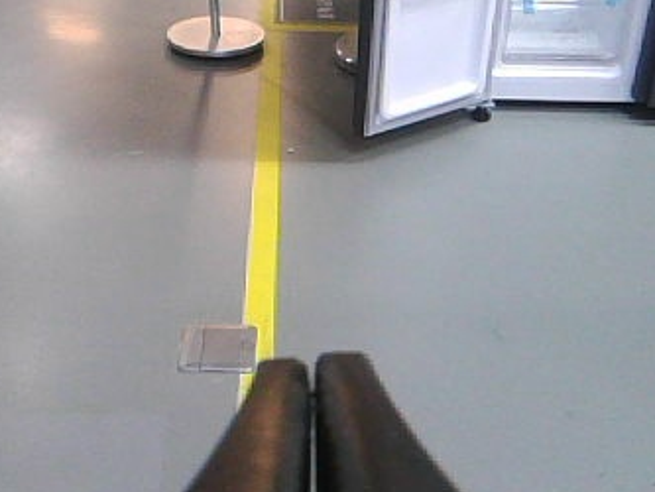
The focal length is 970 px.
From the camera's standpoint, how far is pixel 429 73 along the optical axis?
2.307 metres

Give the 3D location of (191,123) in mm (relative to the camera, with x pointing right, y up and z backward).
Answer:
(-336, 303, -2378)

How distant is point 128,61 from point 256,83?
37.2 centimetres

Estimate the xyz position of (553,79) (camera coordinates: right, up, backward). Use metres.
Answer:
(0.576, 0.424, -2.467)

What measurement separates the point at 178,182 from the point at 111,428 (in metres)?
0.763

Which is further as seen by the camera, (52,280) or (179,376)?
(52,280)

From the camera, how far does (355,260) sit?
189.7 centimetres

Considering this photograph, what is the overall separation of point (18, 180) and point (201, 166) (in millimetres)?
399

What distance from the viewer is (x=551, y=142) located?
2351 mm

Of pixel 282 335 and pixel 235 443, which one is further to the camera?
pixel 282 335

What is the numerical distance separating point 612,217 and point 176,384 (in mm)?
1021

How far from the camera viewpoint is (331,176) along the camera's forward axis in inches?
85.70

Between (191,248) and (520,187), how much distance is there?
75.1 centimetres

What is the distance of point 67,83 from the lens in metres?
2.544

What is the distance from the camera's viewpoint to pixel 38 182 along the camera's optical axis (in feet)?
6.888

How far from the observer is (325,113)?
96.46 inches

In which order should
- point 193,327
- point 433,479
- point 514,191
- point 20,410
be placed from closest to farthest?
point 433,479 < point 20,410 < point 193,327 < point 514,191

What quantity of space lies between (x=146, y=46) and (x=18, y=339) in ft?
4.416

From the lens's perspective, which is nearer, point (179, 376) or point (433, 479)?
point (433, 479)

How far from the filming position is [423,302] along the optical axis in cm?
178.8

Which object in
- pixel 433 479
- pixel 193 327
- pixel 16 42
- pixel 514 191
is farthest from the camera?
pixel 16 42

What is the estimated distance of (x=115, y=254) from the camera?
1.879 meters

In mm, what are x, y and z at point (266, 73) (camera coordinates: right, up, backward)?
(-169, 475, -2655)
